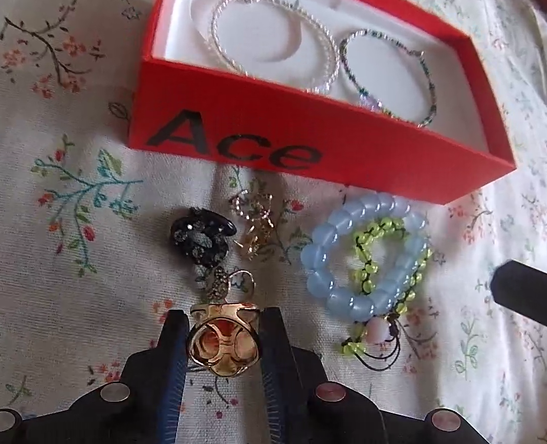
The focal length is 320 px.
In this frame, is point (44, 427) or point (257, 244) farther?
point (257, 244)

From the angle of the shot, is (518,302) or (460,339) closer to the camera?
(518,302)

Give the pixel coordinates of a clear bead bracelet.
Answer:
[268, 43]

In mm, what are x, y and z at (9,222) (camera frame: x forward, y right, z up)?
(116, -98, 0)

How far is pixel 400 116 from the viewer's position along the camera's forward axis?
16.8 cm

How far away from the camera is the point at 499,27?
419 mm

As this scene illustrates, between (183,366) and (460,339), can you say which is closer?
(183,366)

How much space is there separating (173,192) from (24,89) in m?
0.081

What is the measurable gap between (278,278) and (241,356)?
51 mm

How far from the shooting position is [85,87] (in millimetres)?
143

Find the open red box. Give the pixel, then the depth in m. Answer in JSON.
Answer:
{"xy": [309, 160], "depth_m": 0.163}

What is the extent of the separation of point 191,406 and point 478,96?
215mm

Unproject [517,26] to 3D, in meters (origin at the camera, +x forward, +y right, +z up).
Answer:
(0.426, 0.381, 0.289)

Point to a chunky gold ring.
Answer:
[224, 347]

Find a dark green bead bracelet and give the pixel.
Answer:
[388, 76]

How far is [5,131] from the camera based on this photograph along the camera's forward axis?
12.1 centimetres

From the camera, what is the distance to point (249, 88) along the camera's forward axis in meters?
0.114

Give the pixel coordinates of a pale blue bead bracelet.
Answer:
[329,278]

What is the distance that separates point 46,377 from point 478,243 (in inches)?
9.82

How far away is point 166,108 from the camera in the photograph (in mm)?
123

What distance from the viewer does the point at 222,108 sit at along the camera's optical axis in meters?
0.124

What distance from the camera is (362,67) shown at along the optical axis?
0.168m
